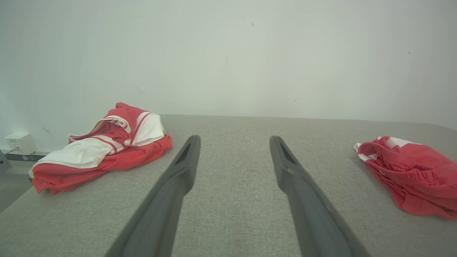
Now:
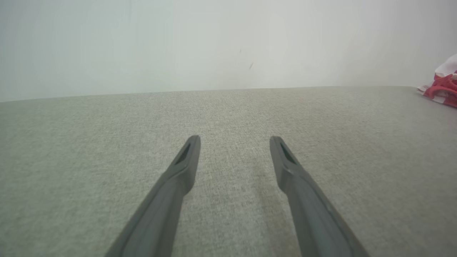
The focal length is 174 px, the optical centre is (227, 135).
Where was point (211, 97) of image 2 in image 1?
[270, 123]
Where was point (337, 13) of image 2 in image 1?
[366, 65]
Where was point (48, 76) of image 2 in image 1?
[173, 101]
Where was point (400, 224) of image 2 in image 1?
[342, 177]
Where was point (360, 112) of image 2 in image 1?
[356, 138]
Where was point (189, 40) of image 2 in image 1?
[256, 84]
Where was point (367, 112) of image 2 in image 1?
[361, 139]
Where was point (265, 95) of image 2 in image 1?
[301, 123]
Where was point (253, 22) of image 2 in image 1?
[299, 74]
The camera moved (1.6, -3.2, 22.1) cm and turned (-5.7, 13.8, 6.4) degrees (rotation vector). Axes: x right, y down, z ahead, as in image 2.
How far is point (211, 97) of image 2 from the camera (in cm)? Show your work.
In image 1: (270, 123)
Lens distortion: small
Without the rotation = (270, 123) rotated by (5.7, -13.8, -6.4) degrees = (225, 104)
Parallax in x = 225 − 211 = 14 px
Pixels from centre = 225 − 227 = -2 px
Depth = (focal length × move right − pixels from centre × move ahead) ÷ parallax = (174 × 1.6 − (-2) × 22.1) ÷ 14 = (278.4 − (-44.2)) ÷ 14 = 322.6 ÷ 14 = 23.0 cm
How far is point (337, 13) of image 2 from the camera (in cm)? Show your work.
In image 1: (366, 65)
Lens distortion: too large to triangulate
Depth by eye ≈ 44.5 cm
